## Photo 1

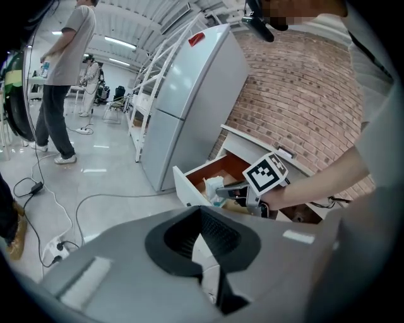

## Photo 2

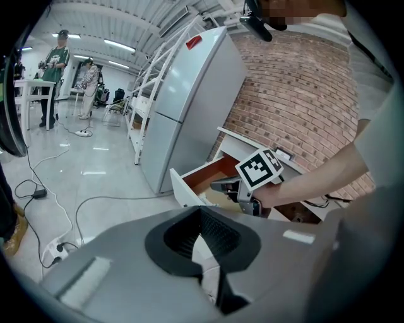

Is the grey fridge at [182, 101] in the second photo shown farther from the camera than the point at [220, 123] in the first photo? no
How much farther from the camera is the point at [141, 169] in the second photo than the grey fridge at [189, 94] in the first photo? 509 mm
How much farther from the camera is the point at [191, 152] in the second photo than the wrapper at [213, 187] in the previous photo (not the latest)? 546 mm
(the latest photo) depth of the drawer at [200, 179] roughly 436 mm
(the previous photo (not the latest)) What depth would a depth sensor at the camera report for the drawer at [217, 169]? roughly 483 mm
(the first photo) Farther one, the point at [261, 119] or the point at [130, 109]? the point at [130, 109]
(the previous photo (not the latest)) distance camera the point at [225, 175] roughly 495 mm
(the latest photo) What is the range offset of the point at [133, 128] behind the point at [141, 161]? roughly 647 mm
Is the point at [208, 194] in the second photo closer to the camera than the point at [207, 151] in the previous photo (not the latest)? yes
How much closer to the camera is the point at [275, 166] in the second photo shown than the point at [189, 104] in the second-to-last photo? 380 mm
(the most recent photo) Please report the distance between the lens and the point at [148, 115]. roughly 905 mm
